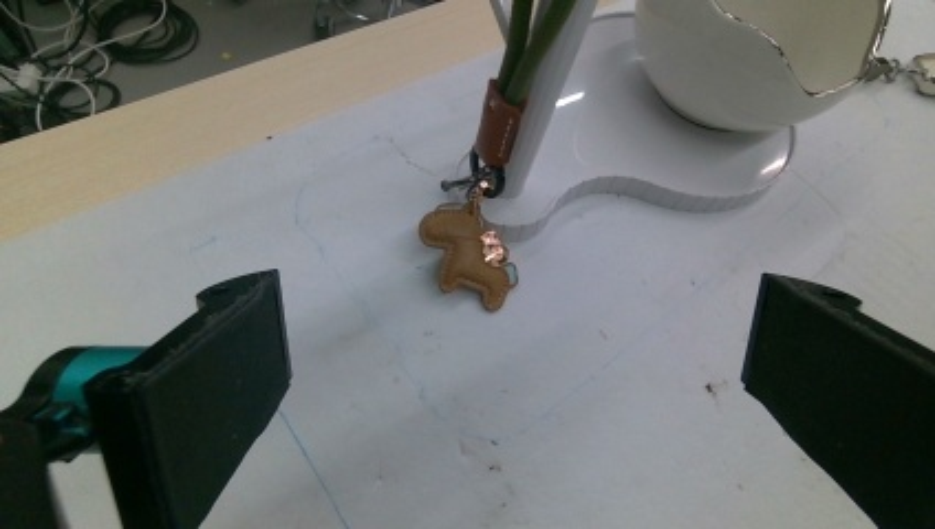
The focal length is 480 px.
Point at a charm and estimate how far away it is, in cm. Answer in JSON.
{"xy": [479, 270], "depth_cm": 23.5}
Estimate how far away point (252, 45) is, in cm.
120.6
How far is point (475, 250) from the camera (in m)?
0.236
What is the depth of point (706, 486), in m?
0.213
